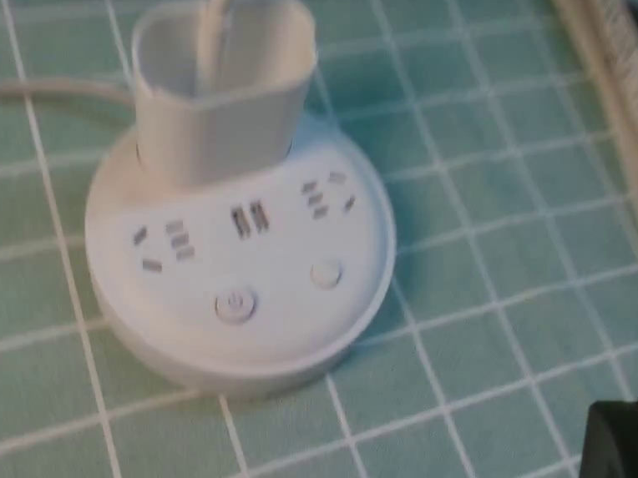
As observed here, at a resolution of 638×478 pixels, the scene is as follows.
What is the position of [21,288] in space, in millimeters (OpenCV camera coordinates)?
(-120, 20, 311)

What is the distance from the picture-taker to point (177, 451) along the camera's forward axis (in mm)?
297

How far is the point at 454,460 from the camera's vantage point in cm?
31.4

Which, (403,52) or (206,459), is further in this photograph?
(403,52)

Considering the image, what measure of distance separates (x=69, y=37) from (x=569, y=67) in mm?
259

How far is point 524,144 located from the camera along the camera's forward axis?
15.27 inches

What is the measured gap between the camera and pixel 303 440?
1.010 feet

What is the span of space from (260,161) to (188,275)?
2.14 inches

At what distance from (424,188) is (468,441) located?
0.406 feet

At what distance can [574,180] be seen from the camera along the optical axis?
38.5cm

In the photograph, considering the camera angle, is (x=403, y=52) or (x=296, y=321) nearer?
(x=296, y=321)

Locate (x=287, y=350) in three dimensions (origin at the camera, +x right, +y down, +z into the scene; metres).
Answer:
(-0.012, 0.044, 0.293)

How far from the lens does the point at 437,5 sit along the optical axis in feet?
1.356

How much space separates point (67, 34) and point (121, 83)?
1.35 inches

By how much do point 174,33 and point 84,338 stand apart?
4.95 inches

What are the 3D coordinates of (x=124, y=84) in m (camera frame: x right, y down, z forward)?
(-0.088, -0.071, 0.353)

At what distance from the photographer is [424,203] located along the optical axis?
36.5cm

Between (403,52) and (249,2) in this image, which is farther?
(403,52)

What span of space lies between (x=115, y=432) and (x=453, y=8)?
27.9 cm

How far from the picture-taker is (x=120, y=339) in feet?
1.000

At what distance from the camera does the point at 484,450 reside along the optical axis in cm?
31.8
